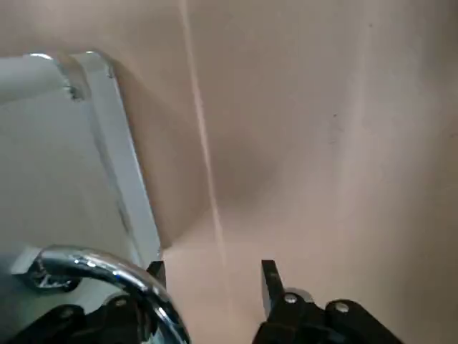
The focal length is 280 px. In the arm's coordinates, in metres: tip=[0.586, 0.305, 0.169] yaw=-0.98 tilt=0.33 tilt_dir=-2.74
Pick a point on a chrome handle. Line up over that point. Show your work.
Chrome handle: at (70, 261)
Where the gripper would land: (231, 158)
Offset right in the image ≈ -0.049 m
Offset up in the image ≈ 0.041 m, ignoring height (the point only appears below the landing spot because of the viewpoint)
Image right, in the arm's axes = (cos(yaw), sin(yaw)) = (cos(-0.98), sin(-0.98)) = (0.557, -0.830)
Image up, in the arm's axes = (-sin(yaw), cos(yaw)) = (0.830, 0.557)
Move = offset right × image right + offset up × image up = -0.049 × (0.557, -0.830) + 0.041 × (0.830, 0.557) = (0.007, 0.064) m
Target = tip + move = (0.586, 0.305) + (0.007, 0.064) = (0.593, 0.369) m
Length of the move = √(0.007² + 0.064²) = 0.064 m
Lined up already (within 0.02 m)? 0.064 ≥ 0.02, so no
